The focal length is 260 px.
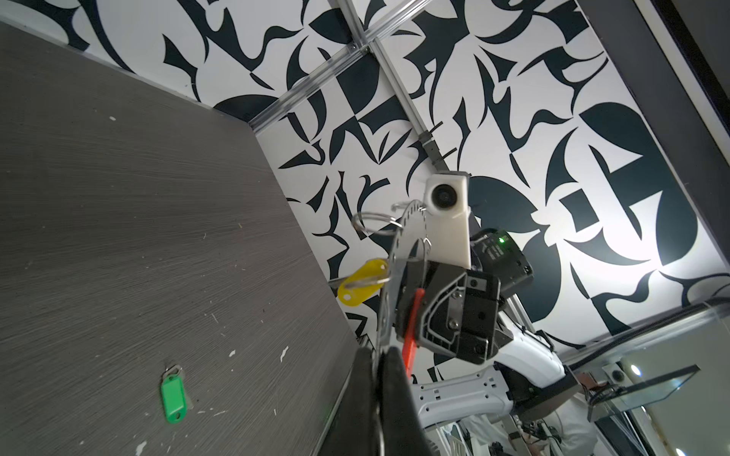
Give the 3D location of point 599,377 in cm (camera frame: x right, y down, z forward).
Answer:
(57.8, 38.5, 65.6)

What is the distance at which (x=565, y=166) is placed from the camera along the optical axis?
2.233 feet

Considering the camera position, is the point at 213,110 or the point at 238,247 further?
the point at 213,110

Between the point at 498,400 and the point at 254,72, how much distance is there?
0.866m

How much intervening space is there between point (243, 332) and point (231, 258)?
0.129m

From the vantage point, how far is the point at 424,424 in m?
0.468

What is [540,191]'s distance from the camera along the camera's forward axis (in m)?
0.696

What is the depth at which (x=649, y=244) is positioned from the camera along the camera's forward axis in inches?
25.56

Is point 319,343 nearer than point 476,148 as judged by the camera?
Yes

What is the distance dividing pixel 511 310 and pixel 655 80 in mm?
622

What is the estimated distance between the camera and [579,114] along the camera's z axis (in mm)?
669

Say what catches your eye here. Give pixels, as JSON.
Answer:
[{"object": "yellow key", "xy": [362, 282]}]

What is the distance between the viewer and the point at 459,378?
1.611 ft

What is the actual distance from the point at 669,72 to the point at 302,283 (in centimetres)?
96.7

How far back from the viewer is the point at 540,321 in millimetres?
711

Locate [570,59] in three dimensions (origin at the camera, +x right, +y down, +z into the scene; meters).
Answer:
(0.513, -0.388, 0.667)

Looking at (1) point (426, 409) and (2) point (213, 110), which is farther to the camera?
(2) point (213, 110)

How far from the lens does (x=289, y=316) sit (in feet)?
1.775
